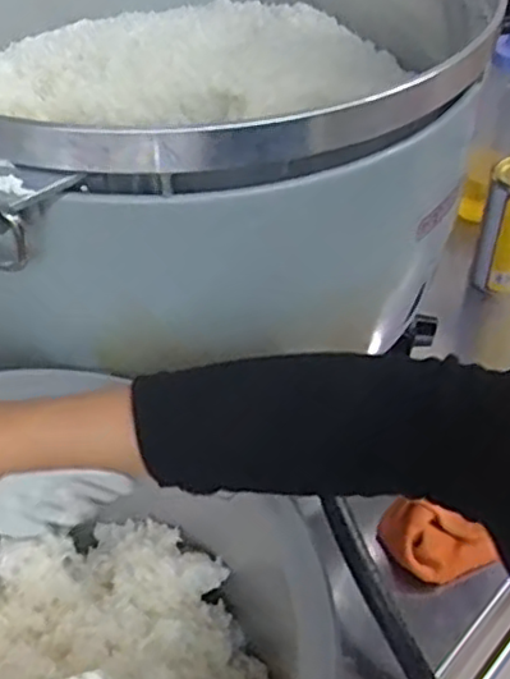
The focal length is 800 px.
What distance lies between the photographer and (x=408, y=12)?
0.657 metres

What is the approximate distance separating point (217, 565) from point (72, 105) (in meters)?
0.379

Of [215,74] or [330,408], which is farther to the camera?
[215,74]

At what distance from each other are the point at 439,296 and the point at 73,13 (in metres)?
0.512

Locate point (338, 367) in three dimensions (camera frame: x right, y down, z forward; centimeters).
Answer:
(4.2, 1.4, 40.7)

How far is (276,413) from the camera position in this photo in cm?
40.4

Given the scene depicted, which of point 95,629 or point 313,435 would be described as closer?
point 313,435

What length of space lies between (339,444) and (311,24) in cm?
48.1

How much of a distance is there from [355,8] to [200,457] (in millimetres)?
488

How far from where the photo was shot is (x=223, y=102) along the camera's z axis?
2.149ft

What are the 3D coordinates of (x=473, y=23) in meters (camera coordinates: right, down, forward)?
(0.156, -0.226, 0.563)

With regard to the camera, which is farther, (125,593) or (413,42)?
(413,42)

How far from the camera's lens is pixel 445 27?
0.612m

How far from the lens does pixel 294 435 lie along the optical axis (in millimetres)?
404

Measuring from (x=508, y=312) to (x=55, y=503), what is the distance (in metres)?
0.584

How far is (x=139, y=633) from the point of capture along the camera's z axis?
1.740 ft

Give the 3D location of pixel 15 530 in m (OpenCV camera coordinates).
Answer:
(-0.162, 0.128, 0.542)

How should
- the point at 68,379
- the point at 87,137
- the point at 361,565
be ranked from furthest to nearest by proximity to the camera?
the point at 361,565 > the point at 68,379 > the point at 87,137

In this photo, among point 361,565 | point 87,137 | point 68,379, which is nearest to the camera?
point 87,137

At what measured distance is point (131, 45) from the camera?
693 mm

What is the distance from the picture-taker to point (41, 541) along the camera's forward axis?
22.41 inches

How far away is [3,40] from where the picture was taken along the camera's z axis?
718 mm

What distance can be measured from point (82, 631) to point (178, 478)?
7.08 inches
